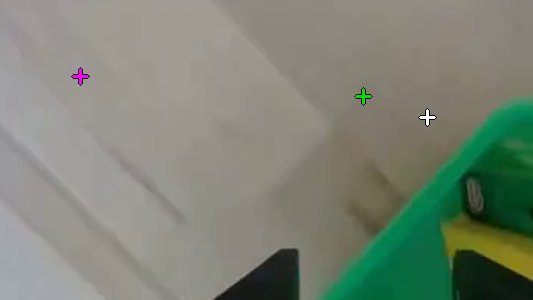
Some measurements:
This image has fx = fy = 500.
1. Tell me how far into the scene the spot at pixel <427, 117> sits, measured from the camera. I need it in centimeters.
16.6 cm, roughly.
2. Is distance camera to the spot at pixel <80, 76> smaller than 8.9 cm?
No.
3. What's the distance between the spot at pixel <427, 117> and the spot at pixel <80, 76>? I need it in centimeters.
Somewhere around 12.6 cm.
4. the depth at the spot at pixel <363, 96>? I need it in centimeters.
Around 17.1 cm.
